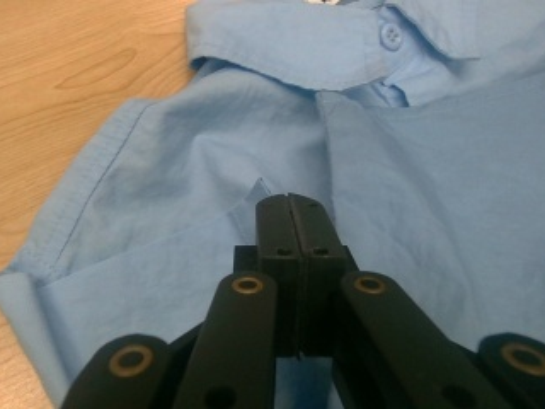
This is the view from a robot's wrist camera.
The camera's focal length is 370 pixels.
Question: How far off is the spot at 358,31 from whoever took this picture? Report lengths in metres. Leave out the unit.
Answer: 0.158

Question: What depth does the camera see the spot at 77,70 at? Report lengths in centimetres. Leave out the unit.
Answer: 14.9

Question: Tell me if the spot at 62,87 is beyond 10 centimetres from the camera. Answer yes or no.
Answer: yes

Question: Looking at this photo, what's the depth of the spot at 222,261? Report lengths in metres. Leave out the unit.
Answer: 0.107

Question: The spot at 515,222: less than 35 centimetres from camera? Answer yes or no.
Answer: yes

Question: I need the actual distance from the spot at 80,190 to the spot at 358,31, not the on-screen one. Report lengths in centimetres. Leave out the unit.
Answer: 12.7

